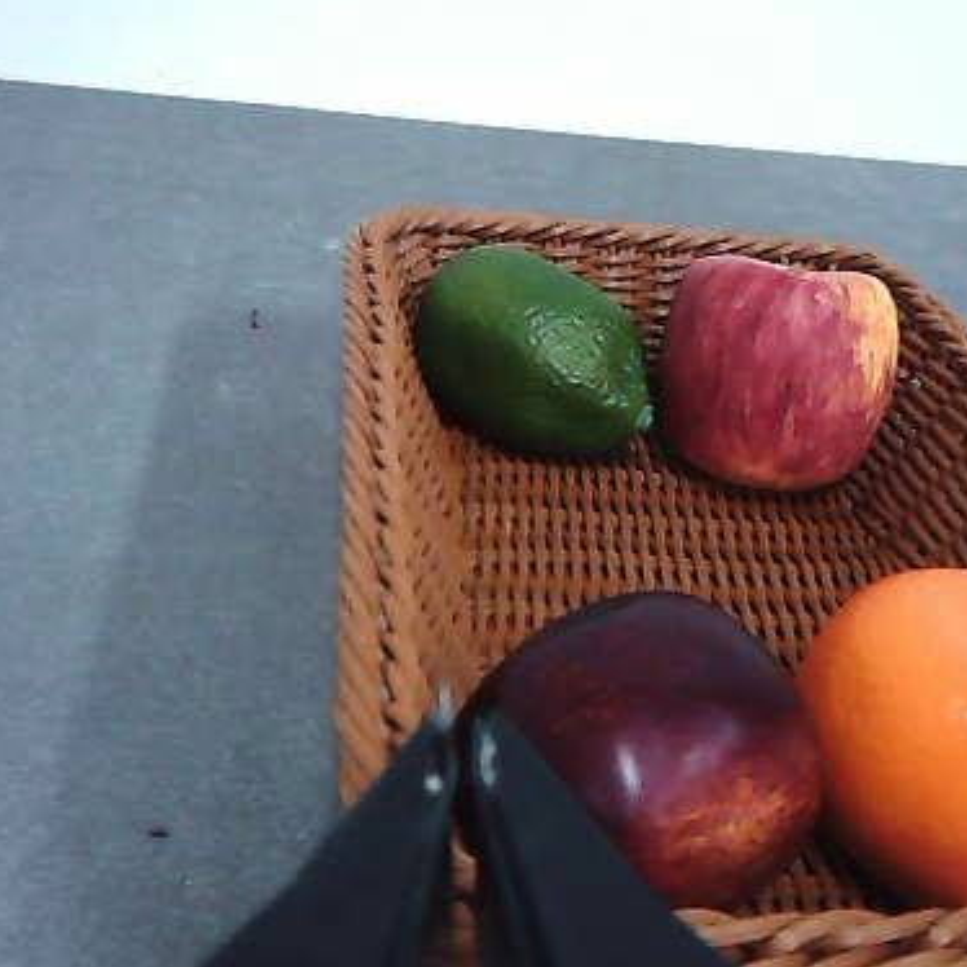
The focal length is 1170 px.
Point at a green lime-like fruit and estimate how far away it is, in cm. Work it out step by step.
Position in the image: (531, 355)
Edge pixels: (424, 292), (645, 425)
Size in pixels = sqrt((645 - 424)**2 + (425 - 292)**2) = 258 px
Real size ~ 8.1 cm
Distance = focal length * real size / size in pixels = 1170 * 8.1 / 258 = 36.7 cm
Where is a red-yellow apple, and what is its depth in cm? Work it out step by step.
Position in the image: (779, 355)
Edge pixels: (663, 360), (891, 391)
Size in pixels = sqrt((891 - 663)**2 + (391 - 360)**2) = 230 px
Real size ~ 6.7 cm
Distance = focal length * real size / size in pixels = 1170 * 6.7 / 230 = 34.1 cm
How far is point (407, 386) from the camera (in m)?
0.33
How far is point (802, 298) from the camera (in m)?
0.34
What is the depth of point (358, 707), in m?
0.20
